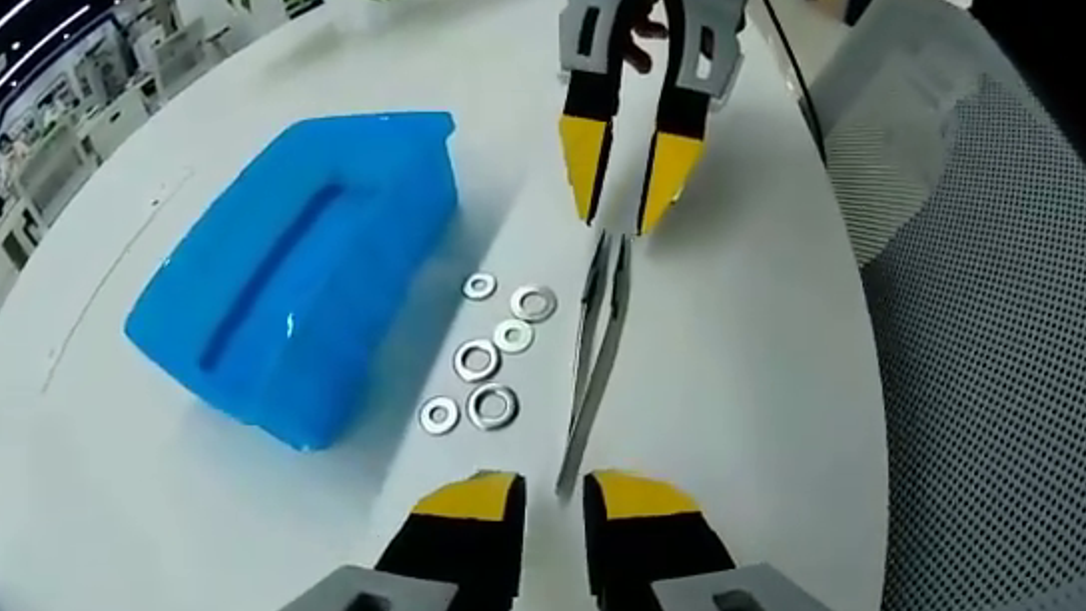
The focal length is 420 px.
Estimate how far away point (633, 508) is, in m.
0.086
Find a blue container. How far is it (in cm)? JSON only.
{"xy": [270, 310], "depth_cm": 18.5}
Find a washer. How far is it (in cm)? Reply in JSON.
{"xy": [488, 422], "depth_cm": 14.7}
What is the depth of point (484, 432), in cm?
14.5
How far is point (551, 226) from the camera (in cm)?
21.2
